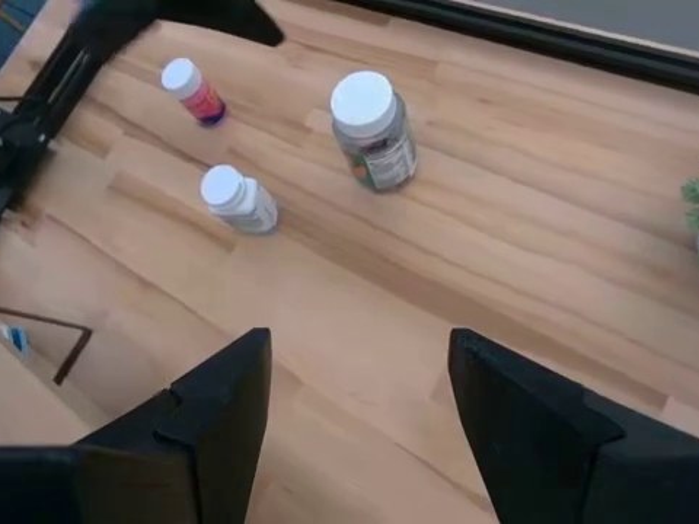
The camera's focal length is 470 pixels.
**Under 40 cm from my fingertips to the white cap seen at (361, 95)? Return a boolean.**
True

